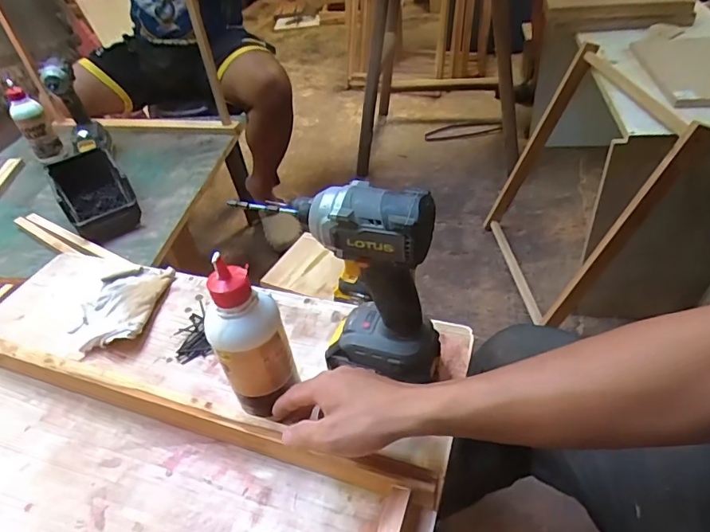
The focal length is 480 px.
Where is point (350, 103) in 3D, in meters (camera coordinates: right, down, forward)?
(-0.027, -0.927, 2.725)

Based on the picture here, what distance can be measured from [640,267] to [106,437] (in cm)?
117.5

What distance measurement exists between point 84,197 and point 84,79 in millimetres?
745

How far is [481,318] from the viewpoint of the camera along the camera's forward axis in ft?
4.50

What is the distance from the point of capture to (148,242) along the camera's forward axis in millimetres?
972

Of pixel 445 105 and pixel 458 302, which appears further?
pixel 445 105

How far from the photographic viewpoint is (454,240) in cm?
166.6

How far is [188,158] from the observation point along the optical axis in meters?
1.25

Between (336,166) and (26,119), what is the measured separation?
120.8 centimetres

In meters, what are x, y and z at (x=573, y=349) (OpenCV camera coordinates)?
(0.168, 0.064, 0.367)

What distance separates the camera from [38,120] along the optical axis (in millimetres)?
1251

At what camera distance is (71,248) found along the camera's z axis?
0.96m

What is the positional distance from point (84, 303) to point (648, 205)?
3.594ft

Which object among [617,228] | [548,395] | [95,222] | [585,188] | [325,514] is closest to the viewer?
[548,395]

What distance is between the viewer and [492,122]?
244.0 centimetres

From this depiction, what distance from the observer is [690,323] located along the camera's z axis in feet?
1.08

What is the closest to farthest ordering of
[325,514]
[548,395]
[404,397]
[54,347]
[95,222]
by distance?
1. [548,395]
2. [404,397]
3. [325,514]
4. [54,347]
5. [95,222]

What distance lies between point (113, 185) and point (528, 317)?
1126 mm

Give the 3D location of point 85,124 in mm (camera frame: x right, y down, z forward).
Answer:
(-696, -365, 1238)

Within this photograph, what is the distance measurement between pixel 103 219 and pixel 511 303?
1.08 metres

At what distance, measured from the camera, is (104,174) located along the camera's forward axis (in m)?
1.08
